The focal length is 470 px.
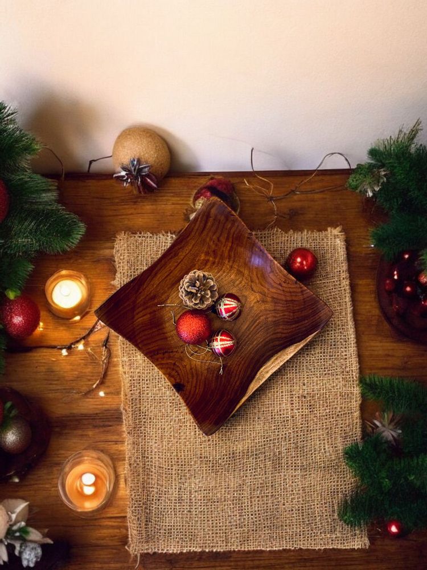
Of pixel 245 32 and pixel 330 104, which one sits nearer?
pixel 245 32

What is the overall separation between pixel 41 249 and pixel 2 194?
18 centimetres

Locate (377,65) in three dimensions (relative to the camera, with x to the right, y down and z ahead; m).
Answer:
(0.27, -0.36, 0.77)

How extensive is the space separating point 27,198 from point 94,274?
0.21 metres

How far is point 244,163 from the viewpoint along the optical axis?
0.98m

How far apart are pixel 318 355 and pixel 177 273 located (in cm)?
31

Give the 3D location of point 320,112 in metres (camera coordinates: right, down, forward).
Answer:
(0.20, -0.32, 0.86)

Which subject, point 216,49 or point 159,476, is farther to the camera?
point 159,476

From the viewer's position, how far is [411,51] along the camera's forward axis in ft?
2.46

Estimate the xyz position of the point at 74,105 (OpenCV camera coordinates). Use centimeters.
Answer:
(-25, -32, 84)

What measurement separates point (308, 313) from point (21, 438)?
54cm

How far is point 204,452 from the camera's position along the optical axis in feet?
2.86

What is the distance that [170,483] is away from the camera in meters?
0.87

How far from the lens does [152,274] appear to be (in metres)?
0.84

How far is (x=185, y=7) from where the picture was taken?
672 mm

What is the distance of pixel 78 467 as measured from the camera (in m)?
0.86

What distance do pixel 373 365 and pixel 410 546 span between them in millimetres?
331

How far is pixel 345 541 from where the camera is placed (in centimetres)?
86

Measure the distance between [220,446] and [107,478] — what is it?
215mm

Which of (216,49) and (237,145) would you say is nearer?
(216,49)

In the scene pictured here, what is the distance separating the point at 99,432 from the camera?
89 cm
